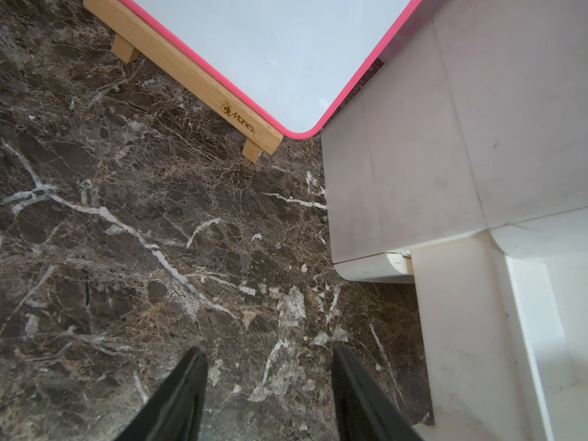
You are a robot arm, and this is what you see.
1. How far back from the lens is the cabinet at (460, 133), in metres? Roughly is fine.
0.18 m
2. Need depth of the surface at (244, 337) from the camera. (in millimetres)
223 mm
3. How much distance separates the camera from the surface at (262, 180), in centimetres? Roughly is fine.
27 cm
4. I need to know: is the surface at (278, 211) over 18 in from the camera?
no
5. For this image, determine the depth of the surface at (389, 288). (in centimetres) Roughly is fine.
32 cm
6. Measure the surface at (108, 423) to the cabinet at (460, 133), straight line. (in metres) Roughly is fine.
0.31 m
